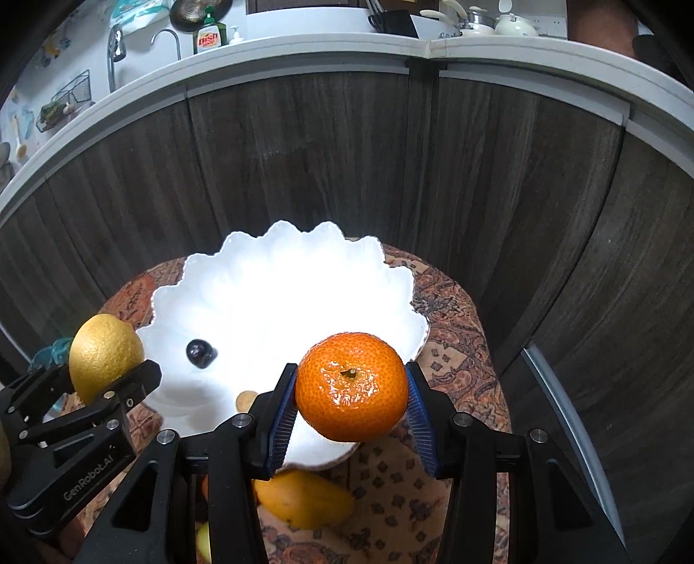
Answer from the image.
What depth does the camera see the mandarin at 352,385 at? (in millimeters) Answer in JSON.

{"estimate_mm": 90}

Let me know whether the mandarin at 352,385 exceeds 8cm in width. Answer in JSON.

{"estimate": false}

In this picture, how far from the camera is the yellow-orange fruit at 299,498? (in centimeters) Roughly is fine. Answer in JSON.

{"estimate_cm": 15}

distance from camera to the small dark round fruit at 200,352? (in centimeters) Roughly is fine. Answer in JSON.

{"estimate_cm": 24}

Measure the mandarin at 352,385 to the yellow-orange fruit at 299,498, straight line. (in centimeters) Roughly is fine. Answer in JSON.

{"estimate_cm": 13}

